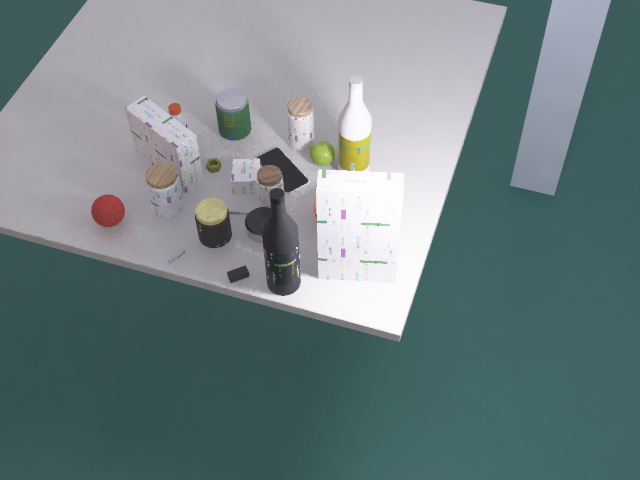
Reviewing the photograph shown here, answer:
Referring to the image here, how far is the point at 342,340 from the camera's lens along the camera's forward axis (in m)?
2.976

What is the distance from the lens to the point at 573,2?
106.20 inches

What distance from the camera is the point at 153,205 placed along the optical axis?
83.10 inches

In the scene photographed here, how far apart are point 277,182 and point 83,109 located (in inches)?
24.95

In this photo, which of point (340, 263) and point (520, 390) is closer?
point (340, 263)

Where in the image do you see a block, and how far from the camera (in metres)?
(238, 274), 2.012 metres

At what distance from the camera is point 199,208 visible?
6.654 feet

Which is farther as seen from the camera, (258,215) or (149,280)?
(149,280)

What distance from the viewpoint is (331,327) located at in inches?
118.43

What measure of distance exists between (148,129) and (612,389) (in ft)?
5.516

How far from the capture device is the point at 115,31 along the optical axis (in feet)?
8.419

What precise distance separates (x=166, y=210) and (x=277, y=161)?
310mm

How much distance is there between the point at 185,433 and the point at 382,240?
1194mm

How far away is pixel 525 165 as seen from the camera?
3272 millimetres

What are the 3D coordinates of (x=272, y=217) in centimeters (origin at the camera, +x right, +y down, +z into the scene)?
(-9.6, -4.5, 182.6)

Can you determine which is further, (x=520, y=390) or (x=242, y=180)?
(x=520, y=390)

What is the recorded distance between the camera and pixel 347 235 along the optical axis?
1.894 m

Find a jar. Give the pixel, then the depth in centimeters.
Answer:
(164,190), 205.8 centimeters

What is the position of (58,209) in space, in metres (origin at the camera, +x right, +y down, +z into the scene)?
(-0.626, -0.073, 2.162)
